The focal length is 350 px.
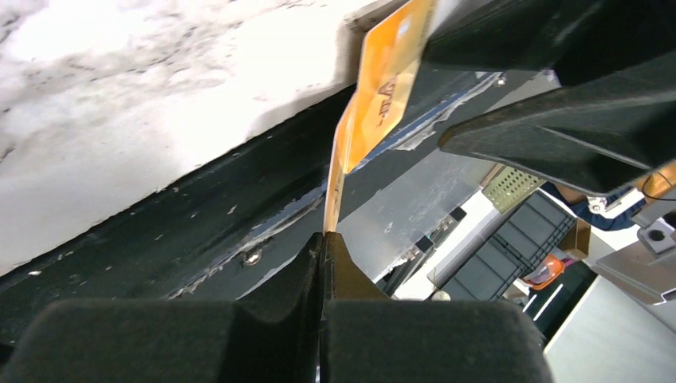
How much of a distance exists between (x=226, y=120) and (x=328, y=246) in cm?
5.4

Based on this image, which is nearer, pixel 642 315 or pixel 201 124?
pixel 201 124

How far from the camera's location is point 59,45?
0.216 feet

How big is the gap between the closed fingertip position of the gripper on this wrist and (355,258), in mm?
248

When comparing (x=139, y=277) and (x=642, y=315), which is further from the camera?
(x=642, y=315)

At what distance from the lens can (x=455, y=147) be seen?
14.3 centimetres

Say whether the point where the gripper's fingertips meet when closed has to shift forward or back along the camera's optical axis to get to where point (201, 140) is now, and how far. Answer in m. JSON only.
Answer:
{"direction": "back", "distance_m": 0.040}

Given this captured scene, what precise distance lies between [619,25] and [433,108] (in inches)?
3.91

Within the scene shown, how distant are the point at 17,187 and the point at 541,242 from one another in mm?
2757

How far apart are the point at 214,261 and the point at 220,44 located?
4.33 inches

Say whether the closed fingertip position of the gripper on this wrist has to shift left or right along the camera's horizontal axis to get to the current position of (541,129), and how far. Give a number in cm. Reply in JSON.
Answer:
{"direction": "right", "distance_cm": 8.4}

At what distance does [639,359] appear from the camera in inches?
96.34

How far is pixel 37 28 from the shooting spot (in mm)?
62

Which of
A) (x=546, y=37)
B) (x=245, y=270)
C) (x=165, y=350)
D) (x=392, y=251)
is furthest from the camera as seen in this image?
(x=392, y=251)

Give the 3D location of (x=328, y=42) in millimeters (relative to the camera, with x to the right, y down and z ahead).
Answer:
(-5, -52, 117)

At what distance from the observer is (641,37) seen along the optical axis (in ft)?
0.47

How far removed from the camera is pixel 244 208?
6.13 inches

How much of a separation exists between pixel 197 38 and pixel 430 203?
0.44m

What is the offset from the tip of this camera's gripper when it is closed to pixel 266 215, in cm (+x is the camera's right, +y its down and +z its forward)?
(-3.0, -0.9, 2.5)

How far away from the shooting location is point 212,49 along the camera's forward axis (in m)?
0.09

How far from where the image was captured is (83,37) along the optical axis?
6.7 cm

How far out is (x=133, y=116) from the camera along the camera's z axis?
0.09m

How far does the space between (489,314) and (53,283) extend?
130mm

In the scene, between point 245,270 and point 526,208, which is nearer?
point 245,270

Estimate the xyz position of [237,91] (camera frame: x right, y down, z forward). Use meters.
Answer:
(-0.032, -0.032, 0.105)

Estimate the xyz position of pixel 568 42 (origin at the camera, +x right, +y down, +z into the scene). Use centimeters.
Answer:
(11.2, -7.6, 16.9)

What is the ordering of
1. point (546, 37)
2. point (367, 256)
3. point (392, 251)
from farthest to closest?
1. point (392, 251)
2. point (367, 256)
3. point (546, 37)
